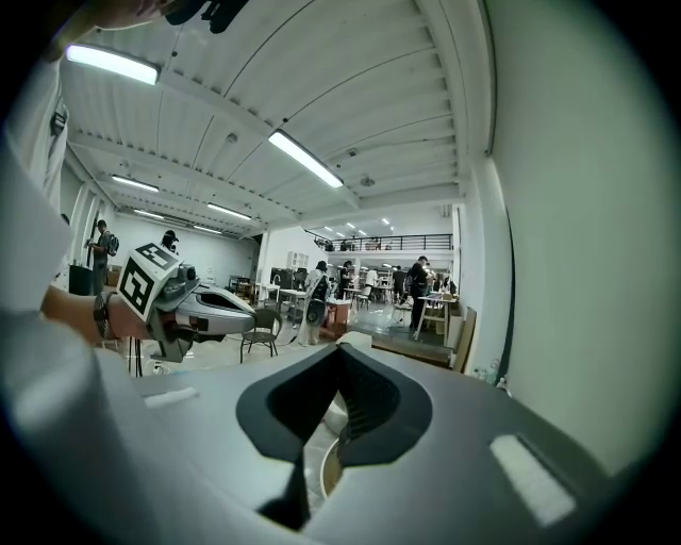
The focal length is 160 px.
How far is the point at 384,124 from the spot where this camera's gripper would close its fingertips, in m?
2.125

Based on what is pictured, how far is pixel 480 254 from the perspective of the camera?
4.248ft

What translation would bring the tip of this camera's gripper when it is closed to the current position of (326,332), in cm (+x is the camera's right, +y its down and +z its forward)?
(-29.8, 128.1, 294.5)

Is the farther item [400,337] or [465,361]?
[400,337]

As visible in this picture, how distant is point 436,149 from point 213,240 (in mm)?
6458

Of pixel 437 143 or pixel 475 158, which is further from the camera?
pixel 437 143

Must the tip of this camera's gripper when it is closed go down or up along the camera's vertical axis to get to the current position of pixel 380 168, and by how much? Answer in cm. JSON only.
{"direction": "up", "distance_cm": 153.6}

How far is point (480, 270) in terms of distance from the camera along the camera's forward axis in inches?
50.37

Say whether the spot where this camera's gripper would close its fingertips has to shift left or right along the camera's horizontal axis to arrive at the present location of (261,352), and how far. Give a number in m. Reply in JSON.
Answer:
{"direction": "left", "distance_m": 1.185}

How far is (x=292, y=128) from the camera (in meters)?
1.539

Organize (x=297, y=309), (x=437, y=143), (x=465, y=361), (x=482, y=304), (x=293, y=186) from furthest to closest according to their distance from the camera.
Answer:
(x=297, y=309) → (x=293, y=186) → (x=437, y=143) → (x=465, y=361) → (x=482, y=304)

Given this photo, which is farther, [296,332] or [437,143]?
[296,332]

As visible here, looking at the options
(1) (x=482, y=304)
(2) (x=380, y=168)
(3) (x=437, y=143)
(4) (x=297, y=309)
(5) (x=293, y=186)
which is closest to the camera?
(1) (x=482, y=304)

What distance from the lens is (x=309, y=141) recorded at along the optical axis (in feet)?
5.766

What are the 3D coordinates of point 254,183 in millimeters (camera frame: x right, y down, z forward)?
(-1739, -1644, 2809)

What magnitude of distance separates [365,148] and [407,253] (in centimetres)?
407.3

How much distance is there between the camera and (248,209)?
4026 millimetres

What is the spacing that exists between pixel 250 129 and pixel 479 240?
275.3cm

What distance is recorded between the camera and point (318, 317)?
259.7 cm

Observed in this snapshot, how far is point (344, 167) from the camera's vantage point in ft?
7.478

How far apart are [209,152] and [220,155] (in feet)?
0.658

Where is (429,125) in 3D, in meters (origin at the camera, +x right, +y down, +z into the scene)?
(0.956, -1.530, 1.289)

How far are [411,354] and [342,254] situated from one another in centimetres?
370.4

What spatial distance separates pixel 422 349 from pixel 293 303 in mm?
3189

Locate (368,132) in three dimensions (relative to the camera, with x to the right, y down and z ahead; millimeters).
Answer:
(319, -1559, 1561)

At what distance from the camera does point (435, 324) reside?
2.969m

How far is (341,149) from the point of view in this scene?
74.42 inches
